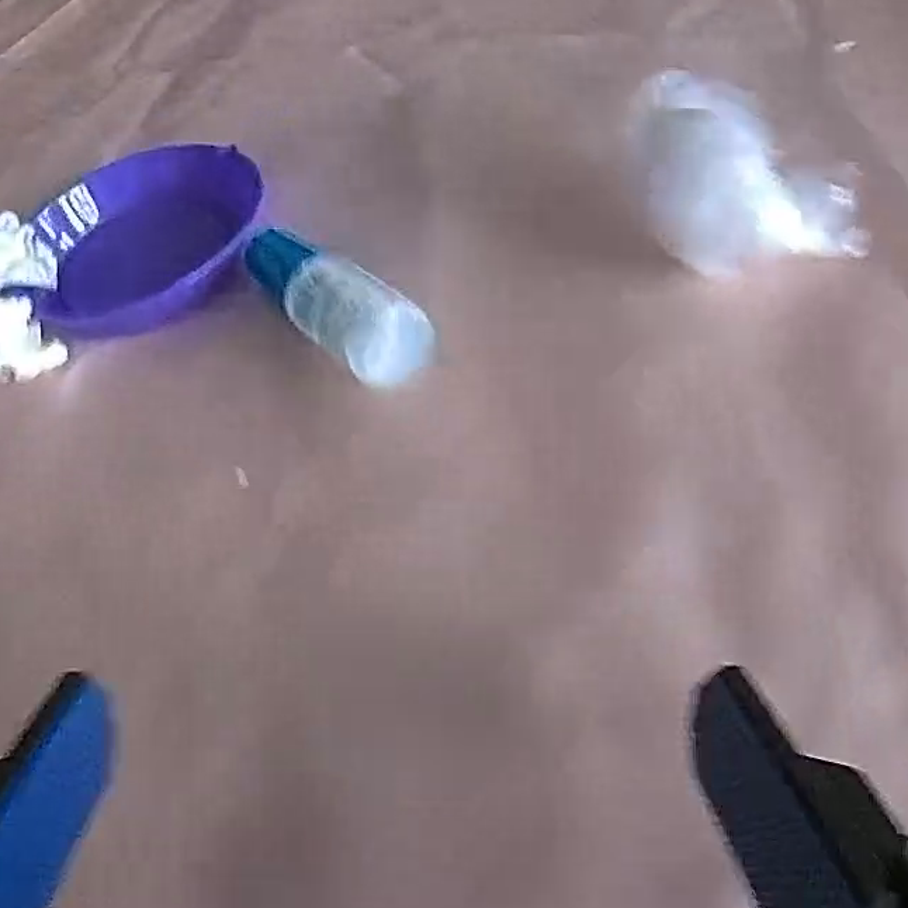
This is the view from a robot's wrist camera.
Relative to the purple bowl at (156, 238), tell me if the bottle is right or left in the image. right
Is the bottle too wide for the fingers, given they open to 0.03 m? no
